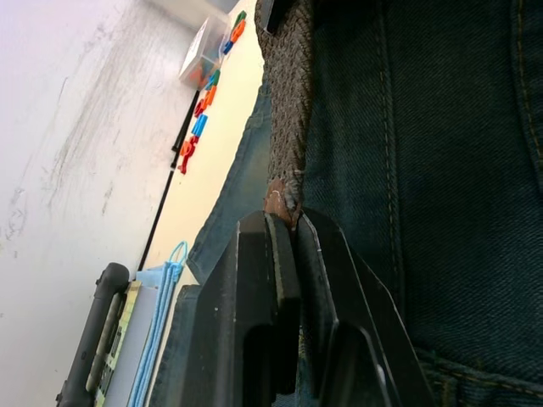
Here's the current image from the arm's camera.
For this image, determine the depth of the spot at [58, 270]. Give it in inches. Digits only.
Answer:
22.2
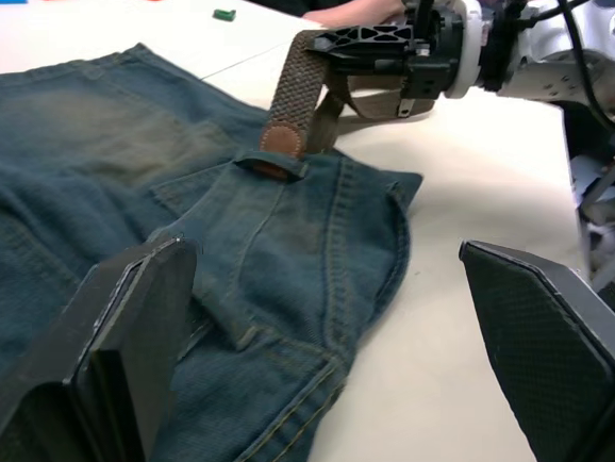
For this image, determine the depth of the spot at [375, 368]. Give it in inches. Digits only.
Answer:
8.3
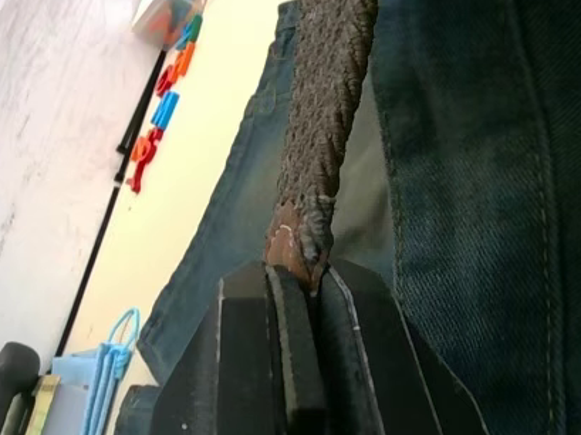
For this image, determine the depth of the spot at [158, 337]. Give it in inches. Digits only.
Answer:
14.7
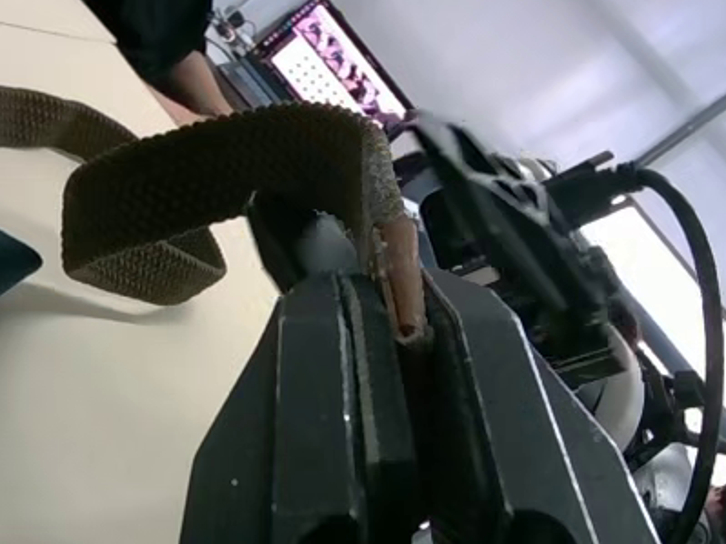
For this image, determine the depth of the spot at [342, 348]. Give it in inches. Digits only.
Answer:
2.7
